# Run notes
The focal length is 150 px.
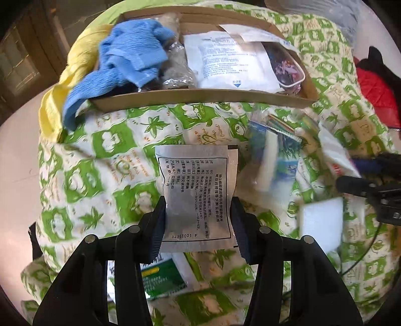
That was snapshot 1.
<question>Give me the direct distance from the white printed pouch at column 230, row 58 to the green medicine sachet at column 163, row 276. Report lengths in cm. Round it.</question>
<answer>25</answer>
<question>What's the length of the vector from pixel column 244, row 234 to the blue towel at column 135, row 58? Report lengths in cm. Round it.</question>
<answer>16</answer>
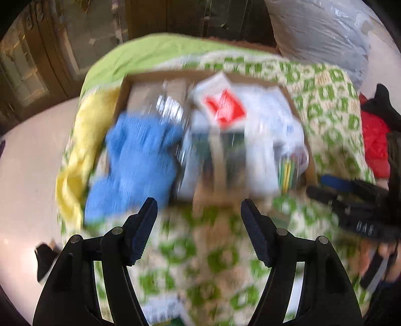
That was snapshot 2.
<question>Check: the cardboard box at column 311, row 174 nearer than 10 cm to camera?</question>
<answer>no</answer>
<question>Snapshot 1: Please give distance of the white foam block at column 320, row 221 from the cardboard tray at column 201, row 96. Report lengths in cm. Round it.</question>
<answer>20</answer>
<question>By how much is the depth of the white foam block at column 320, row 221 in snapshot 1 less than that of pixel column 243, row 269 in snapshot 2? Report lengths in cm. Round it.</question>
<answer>5</answer>
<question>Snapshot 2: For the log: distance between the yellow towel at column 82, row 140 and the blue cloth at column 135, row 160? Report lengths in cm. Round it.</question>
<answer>11</answer>
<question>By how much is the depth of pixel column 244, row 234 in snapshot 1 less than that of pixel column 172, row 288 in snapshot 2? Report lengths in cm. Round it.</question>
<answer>7</answer>
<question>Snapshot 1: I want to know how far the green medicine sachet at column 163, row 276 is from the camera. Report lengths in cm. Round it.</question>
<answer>11</answer>
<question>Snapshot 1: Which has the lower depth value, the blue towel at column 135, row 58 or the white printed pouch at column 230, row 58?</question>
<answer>blue towel</answer>
